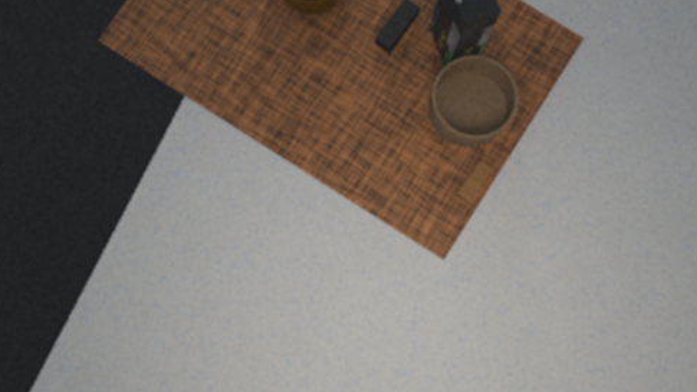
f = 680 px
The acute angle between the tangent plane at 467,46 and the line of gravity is 0 degrees.
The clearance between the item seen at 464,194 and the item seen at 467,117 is 2 cm.
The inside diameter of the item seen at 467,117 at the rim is 10 cm.
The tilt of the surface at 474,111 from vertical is 90 degrees.
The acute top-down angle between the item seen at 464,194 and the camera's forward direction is 31 degrees.
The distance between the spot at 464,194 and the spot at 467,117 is 10 cm.
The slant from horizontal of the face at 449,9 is 90 degrees.
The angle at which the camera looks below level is 79 degrees.
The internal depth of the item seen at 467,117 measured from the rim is 4 cm.
